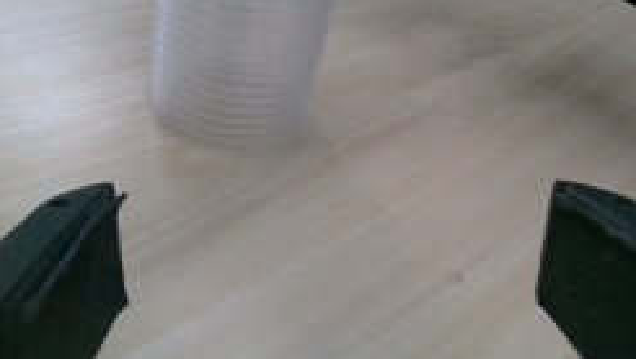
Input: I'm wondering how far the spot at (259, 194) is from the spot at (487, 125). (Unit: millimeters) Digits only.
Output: 137
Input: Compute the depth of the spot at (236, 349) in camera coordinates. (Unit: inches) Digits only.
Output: 6.6
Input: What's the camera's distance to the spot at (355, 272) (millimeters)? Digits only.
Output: 201
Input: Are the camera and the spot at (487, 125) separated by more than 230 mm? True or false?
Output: true
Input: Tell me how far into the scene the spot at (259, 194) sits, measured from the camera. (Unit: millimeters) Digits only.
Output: 218
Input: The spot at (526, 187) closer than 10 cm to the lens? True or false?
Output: false
